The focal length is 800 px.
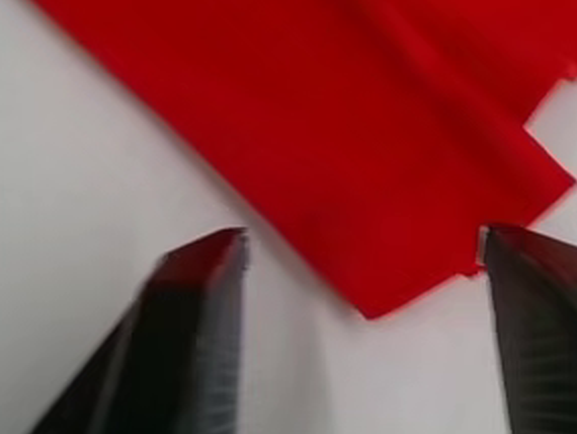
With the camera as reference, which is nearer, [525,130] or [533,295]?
[533,295]

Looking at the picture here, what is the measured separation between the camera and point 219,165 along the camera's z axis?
0.416 ft

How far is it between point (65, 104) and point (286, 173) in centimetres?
3.6

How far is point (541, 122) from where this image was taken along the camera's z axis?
0.144m

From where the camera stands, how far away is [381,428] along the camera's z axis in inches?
4.44

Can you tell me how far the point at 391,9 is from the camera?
139 mm

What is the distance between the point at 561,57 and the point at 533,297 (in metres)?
0.087

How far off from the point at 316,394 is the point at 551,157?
6.1cm

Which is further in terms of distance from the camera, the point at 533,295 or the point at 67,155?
the point at 67,155

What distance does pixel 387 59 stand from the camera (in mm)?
137

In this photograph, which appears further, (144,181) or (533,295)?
(144,181)

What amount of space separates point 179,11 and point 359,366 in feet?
0.215

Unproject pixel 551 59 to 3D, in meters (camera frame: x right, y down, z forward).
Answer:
(0.051, -0.030, 0.149)

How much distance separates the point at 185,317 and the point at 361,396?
0.049 m

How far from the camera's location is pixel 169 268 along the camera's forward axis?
0.080 metres

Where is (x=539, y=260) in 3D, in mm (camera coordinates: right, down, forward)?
(26, 4, 80)

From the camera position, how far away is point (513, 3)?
15.3cm

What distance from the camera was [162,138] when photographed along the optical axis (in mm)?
126

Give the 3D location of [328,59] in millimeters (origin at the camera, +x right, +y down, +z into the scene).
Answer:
(7, -27, 135)

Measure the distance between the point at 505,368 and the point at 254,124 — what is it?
0.059 m

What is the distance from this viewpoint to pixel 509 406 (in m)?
0.088
